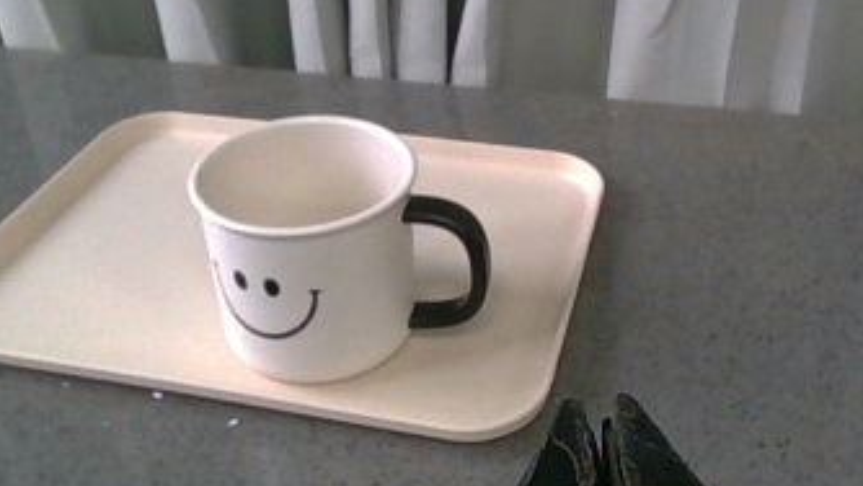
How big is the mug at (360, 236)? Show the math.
Real span ≈ 10.9 cm
Edge pixels: (212, 274), (468, 209)
Span in the image = √((468 - 212)² + (274 - 209)²) = 264 px
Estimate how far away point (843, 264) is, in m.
0.53
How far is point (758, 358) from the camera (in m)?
0.47
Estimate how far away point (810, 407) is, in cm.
44.3
